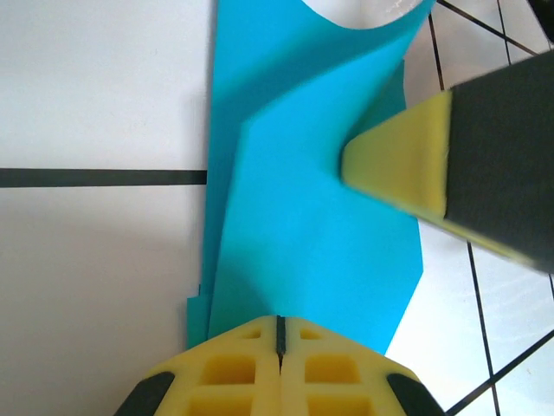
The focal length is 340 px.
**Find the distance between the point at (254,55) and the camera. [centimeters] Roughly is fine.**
11 cm

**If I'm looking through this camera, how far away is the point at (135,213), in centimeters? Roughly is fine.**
8 cm

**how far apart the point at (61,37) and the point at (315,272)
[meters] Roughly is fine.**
0.09 m

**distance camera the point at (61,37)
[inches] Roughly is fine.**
3 in

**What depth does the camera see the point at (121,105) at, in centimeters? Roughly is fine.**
8 cm

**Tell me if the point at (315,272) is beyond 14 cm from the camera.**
No

